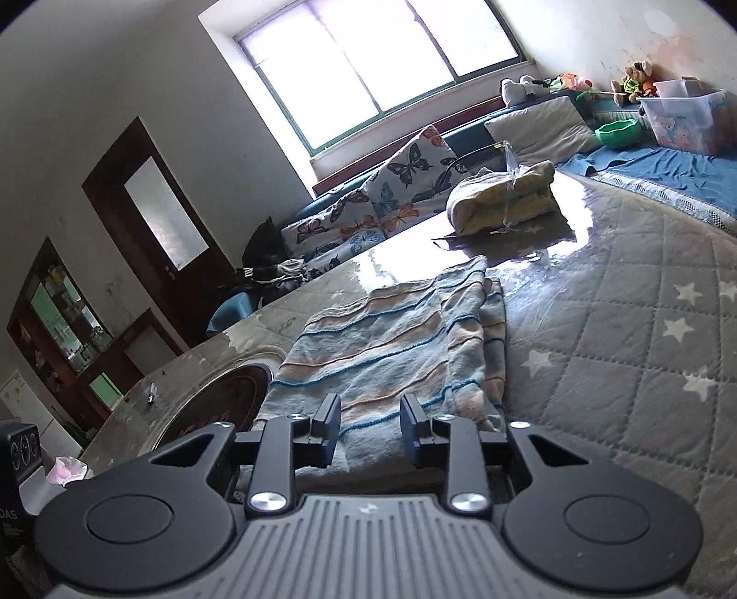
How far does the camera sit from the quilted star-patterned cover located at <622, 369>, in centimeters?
Roughly 16.4 centimeters.
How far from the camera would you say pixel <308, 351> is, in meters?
0.328 meters, roughly.
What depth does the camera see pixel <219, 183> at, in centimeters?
Roughly 209.9 centimeters.
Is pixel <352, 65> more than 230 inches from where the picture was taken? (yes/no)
no
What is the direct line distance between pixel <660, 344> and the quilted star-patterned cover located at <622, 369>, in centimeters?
It's about 3.4 centimeters.
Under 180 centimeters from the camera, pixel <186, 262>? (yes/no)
no
